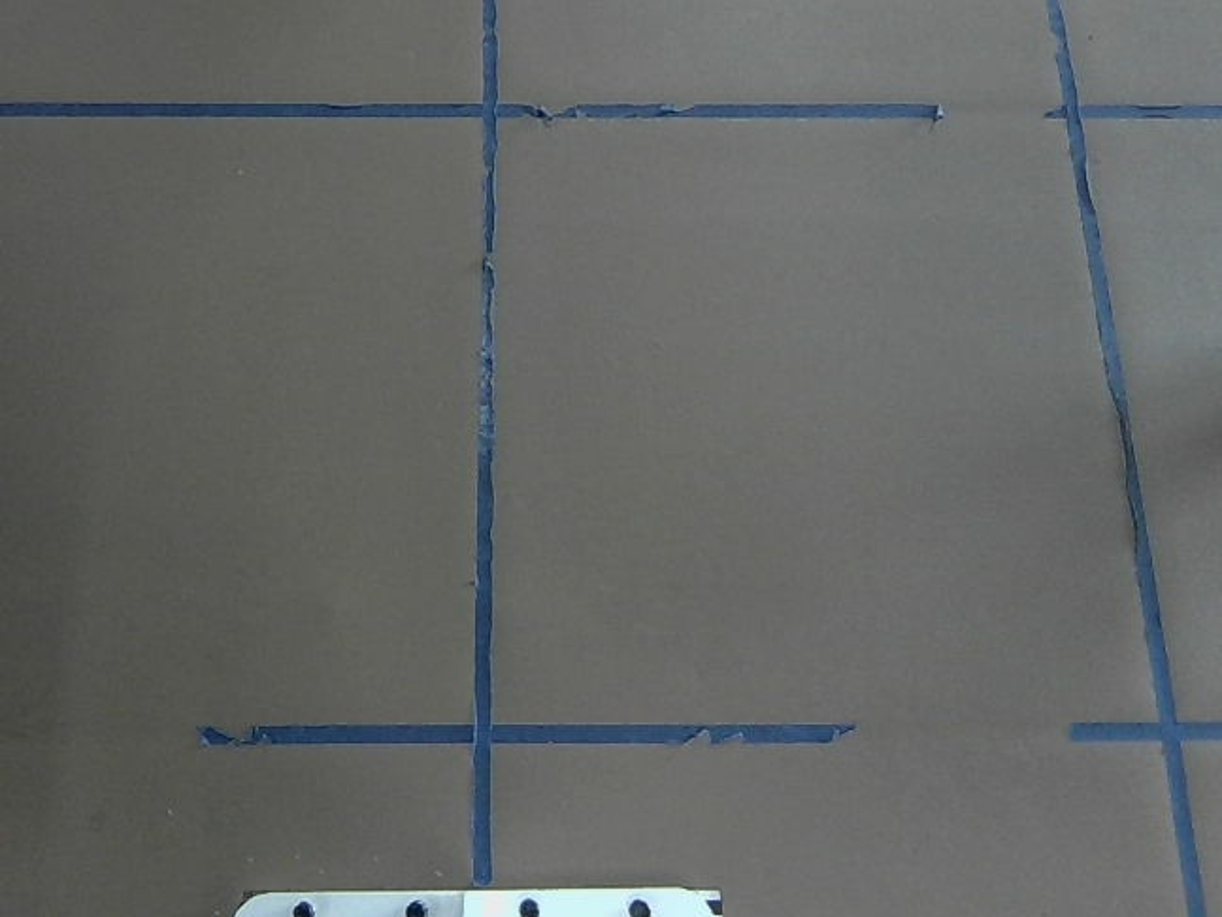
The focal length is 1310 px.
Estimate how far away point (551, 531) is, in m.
0.795
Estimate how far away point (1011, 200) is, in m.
0.876
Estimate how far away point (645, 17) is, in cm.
92.6
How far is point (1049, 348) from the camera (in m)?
0.841
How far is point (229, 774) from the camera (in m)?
0.746
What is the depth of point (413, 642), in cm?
77.0
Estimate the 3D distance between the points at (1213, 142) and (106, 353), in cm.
75.2
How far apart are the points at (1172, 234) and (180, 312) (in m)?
0.652
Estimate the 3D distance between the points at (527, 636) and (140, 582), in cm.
23.5
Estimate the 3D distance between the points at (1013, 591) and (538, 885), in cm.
32.9
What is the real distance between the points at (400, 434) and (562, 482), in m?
0.106
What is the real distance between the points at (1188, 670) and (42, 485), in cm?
69.3
